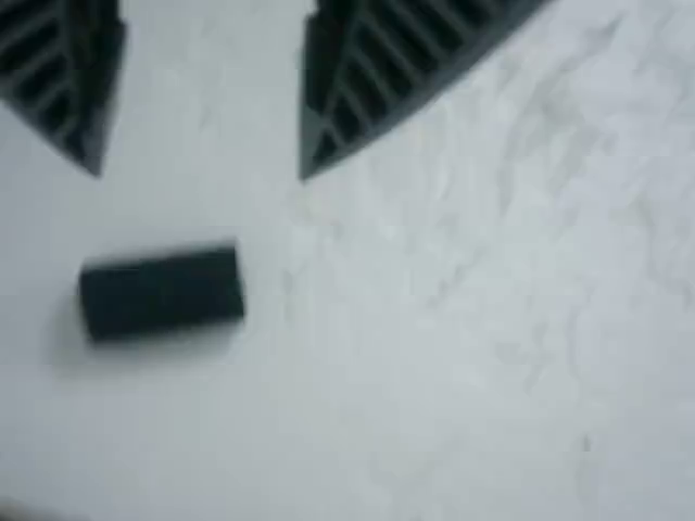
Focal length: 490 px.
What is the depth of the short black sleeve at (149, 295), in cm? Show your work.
True span ≈ 7.6 cm
Opposite edges: (83, 306), (241, 282)
Apparent span = sqrt((241 - 83)^2 + (306 - 282)^2) = 160 px
Depth = focal length * true span / apparent span = 490 * 7.6 / 160 = 23.3 cm
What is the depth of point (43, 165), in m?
0.254
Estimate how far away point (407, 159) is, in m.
0.222
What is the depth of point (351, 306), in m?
0.234
